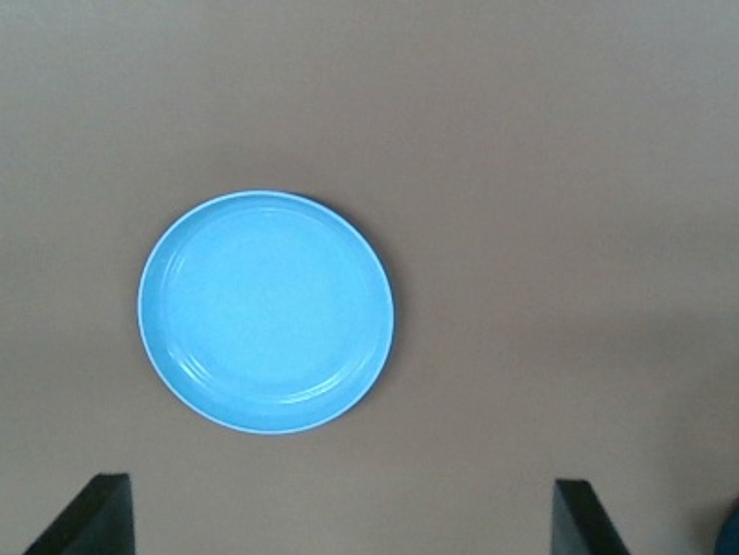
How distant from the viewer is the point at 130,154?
55.4 cm

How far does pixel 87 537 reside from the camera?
13.4 cm

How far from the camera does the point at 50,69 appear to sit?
538mm

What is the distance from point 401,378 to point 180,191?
23.2cm

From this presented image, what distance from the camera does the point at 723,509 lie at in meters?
0.614

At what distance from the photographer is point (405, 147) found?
540mm

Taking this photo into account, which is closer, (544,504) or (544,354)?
(544,354)

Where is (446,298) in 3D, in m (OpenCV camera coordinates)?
(0.062, 0.016, 0.573)

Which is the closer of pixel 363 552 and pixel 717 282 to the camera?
pixel 717 282

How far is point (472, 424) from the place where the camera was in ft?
1.979

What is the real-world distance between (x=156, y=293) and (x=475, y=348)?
0.851 feet

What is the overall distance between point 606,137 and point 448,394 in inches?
9.52

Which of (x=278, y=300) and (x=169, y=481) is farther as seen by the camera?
(x=169, y=481)

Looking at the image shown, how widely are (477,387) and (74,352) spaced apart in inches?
13.18

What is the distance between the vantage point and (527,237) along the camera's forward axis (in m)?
0.554

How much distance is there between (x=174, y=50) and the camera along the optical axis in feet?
1.736

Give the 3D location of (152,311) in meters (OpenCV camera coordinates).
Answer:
(-0.172, 0.026, 0.578)

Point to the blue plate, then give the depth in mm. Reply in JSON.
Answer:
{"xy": [265, 315], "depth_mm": 579}
